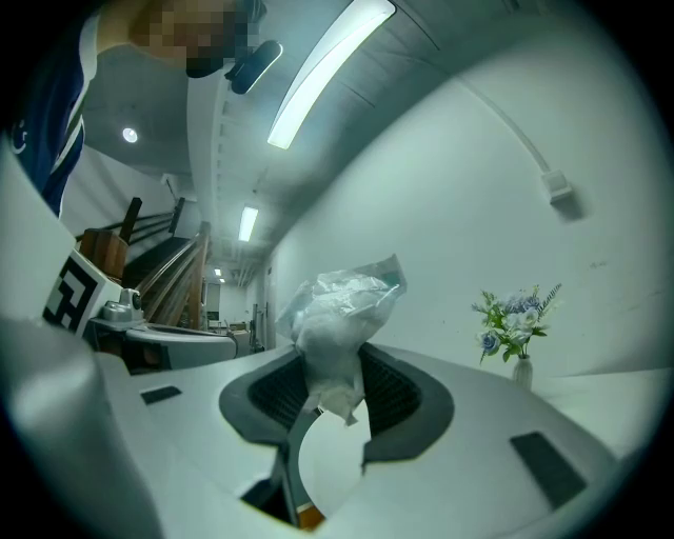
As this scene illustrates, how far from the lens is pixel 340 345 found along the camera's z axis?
0.081 metres

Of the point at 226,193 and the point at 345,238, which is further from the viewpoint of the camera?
the point at 226,193

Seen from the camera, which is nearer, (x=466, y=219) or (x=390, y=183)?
(x=466, y=219)

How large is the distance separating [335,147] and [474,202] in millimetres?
1469

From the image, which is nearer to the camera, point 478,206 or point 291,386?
point 291,386

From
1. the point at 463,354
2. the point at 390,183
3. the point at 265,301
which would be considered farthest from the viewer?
the point at 265,301

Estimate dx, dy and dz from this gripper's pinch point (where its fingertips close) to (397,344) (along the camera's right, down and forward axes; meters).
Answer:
(0.290, 0.322, 0.589)

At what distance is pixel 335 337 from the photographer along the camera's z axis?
0.080 m

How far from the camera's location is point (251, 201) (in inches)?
80.64

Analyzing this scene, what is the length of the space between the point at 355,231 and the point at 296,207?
1.382 meters

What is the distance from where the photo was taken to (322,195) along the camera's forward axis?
1.507 metres

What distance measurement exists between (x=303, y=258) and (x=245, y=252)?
241.1 centimetres

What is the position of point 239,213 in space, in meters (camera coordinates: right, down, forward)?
(-1.582, -0.861, 2.236)

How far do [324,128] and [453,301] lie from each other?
65.84 inches

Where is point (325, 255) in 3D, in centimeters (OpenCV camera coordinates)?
(-10.6, -9.7, 131.9)

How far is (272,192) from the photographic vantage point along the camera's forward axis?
1.929 metres

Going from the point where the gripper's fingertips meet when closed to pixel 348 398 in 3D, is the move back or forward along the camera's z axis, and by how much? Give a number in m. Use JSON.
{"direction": "back", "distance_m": 0.023}

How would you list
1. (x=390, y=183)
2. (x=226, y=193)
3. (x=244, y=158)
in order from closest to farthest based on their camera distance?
(x=390, y=183), (x=244, y=158), (x=226, y=193)

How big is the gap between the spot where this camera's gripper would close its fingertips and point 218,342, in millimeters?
104

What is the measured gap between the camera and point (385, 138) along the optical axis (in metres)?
0.880

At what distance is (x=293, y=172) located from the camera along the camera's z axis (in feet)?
5.470

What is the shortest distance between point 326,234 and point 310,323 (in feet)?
4.290

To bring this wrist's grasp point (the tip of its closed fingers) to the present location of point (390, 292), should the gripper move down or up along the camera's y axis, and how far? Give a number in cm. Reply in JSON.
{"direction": "up", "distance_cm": 3.8}

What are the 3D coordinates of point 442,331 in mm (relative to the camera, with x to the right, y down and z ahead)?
(413, 255, 540)

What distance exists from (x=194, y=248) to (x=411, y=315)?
7.999 feet

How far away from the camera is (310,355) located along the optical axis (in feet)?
0.265

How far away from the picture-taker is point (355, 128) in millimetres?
1174
